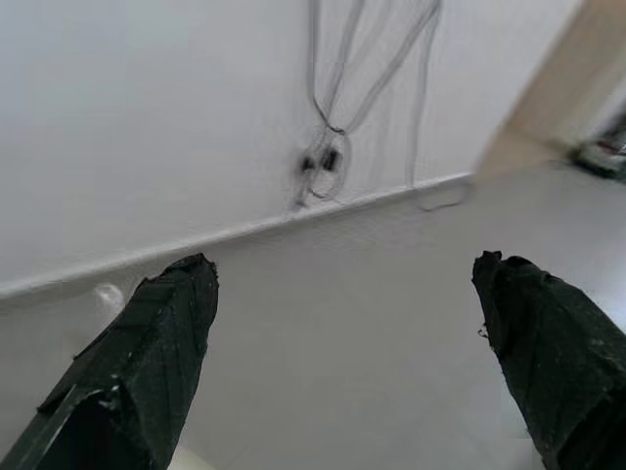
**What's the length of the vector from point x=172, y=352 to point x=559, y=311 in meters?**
0.074m.

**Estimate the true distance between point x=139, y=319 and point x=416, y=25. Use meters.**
1.135m.

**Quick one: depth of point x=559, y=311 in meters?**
0.075m.

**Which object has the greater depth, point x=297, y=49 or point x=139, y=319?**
Point x=297, y=49.

